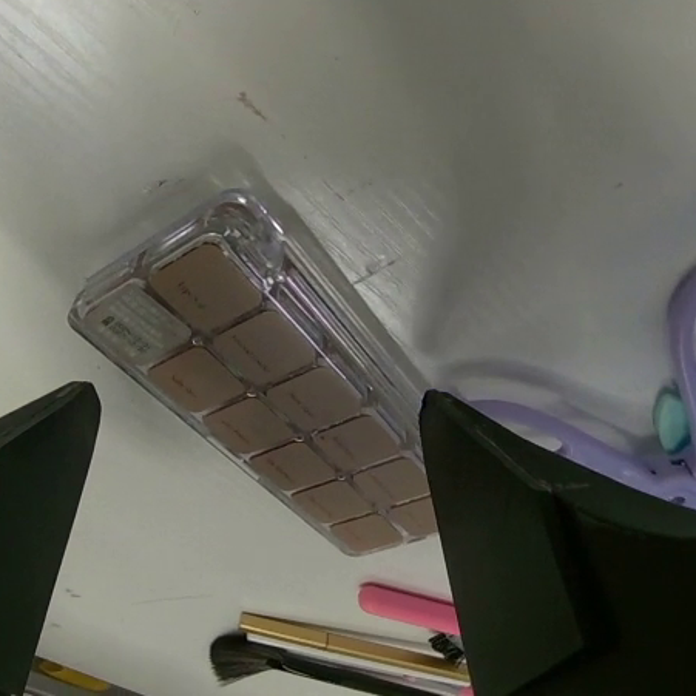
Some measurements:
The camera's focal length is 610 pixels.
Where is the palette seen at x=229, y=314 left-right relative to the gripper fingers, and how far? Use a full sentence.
To line the gripper up with the palette, it needs to move 0.005 meters left.
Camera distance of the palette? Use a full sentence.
Along the camera's viewing axis, the palette is 0.132 meters out.
